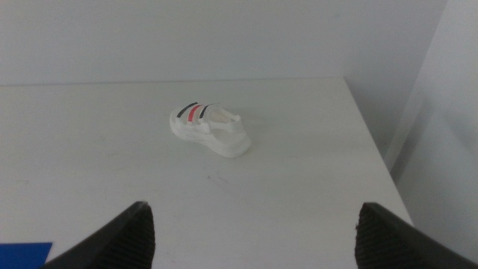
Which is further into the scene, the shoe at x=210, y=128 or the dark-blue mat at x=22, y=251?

The shoe lies farther out.

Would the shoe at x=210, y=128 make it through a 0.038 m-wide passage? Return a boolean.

False

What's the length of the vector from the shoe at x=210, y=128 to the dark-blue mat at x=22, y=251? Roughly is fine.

10 in

